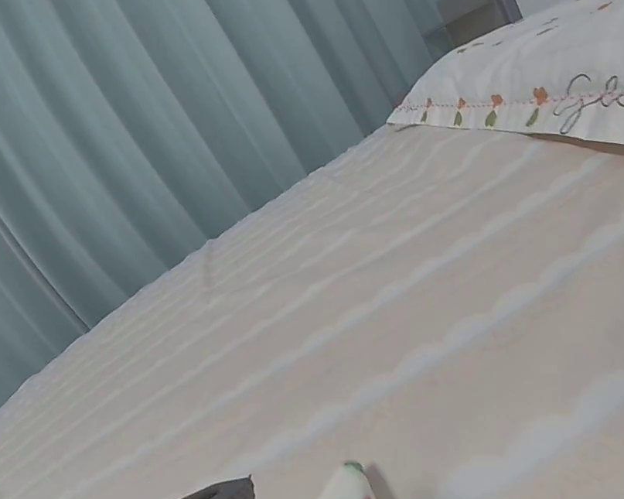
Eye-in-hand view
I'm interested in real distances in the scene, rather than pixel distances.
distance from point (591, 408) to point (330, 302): 21.5 cm
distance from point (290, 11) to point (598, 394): 131.9 cm
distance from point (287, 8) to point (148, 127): 54.4 cm
